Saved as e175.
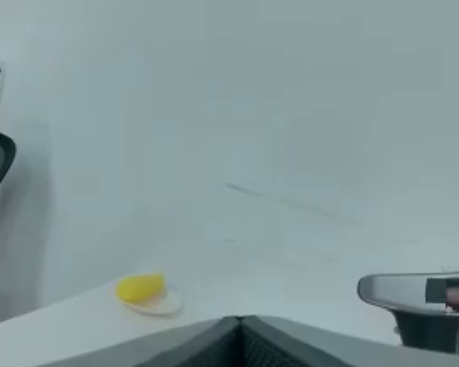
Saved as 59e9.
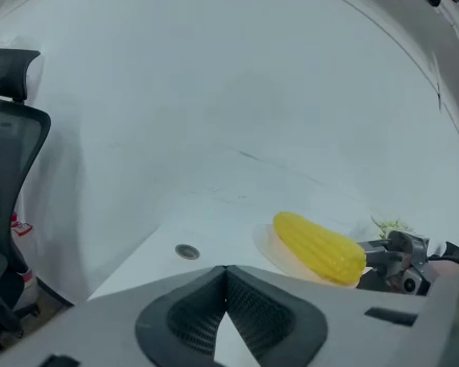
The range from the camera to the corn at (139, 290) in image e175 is 520 millimeters.
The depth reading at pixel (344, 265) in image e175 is 587 millimeters.
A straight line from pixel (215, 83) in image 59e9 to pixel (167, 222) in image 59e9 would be 497 millimeters long.
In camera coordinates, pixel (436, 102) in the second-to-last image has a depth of 591 millimeters.
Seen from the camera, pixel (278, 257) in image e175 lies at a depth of 614 millimeters.
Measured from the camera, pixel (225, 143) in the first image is 671 millimeters away.
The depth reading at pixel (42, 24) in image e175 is 887 millimeters.
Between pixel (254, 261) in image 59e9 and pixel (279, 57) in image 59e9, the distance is 719 millimeters.
